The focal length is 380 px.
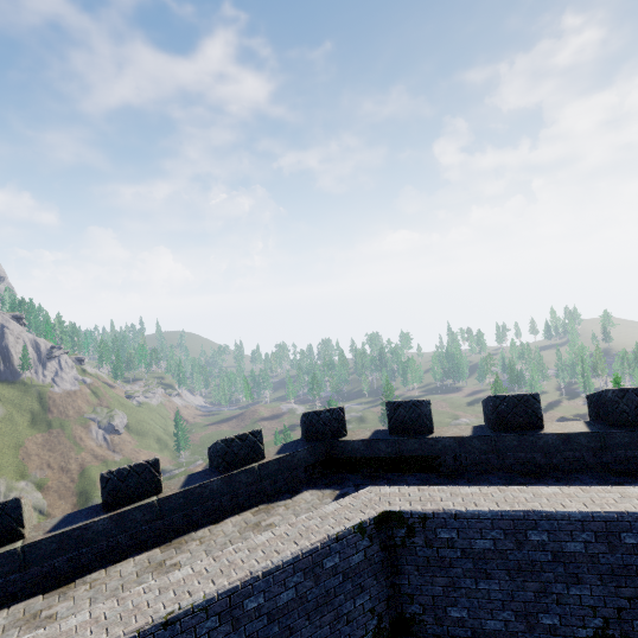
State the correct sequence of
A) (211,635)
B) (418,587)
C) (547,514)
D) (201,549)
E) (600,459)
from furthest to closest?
(600,459) > (201,549) > (418,587) > (547,514) > (211,635)

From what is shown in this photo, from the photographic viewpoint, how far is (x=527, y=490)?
26.4 feet

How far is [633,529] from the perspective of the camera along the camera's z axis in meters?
6.97

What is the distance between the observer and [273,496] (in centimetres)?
1119

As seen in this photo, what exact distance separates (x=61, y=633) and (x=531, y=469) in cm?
1104

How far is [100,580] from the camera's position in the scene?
327 inches

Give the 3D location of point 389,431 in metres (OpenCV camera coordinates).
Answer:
(2.18, 3.52, 12.13)

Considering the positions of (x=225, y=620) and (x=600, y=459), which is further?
(x=600, y=459)

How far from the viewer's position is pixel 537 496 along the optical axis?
25.6 ft

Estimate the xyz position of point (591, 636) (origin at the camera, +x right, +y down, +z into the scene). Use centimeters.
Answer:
(483, 565, 721)

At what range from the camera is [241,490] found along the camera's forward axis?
420 inches

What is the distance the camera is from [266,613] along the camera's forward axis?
6517 mm

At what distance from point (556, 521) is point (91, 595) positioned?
9147 mm

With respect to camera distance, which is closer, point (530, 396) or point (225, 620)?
point (225, 620)

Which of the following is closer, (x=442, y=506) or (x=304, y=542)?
(x=304, y=542)

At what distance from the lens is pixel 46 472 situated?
253ft

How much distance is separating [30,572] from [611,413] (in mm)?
14563

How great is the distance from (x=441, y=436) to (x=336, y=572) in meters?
5.49

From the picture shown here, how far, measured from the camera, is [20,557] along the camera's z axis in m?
7.99

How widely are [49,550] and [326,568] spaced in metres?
6.06

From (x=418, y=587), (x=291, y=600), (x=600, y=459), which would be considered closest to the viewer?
(x=291, y=600)

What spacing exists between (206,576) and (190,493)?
375 cm

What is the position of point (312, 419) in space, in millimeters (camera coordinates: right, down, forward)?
(-235, 3205, 12258)
